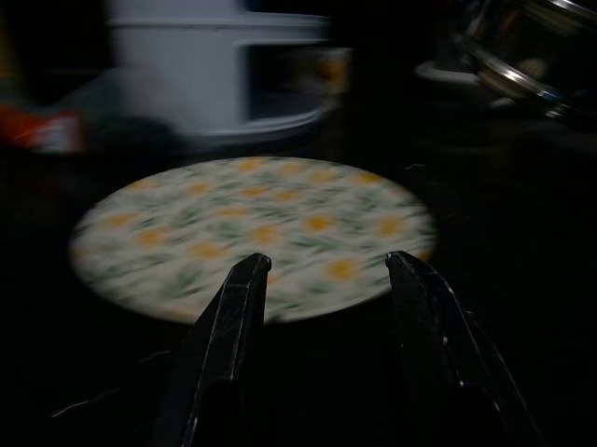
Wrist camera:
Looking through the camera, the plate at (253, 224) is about 22.7 centimeters away.
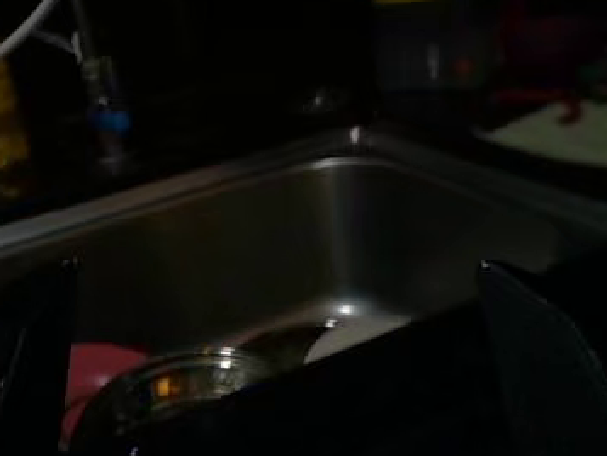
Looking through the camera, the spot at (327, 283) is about 77.9 centimeters away.
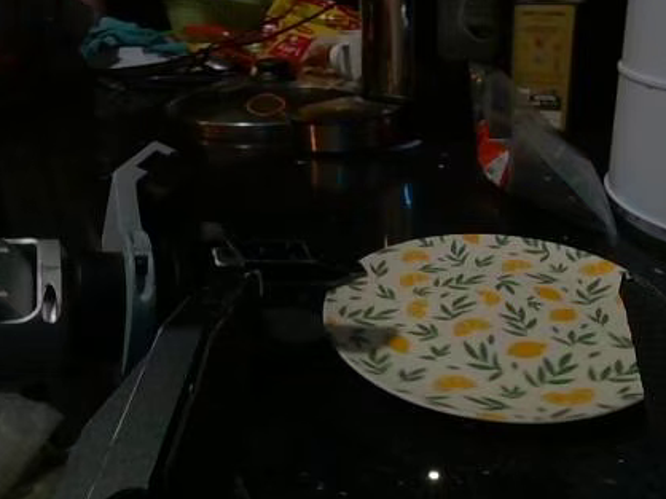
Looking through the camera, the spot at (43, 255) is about 28.7 centimeters away.
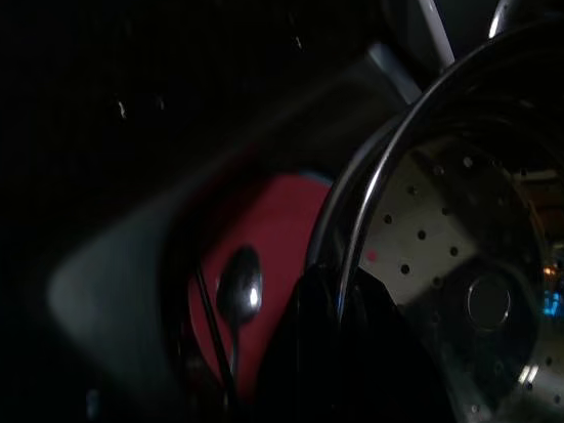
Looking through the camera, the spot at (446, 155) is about 18.2 centimeters away.
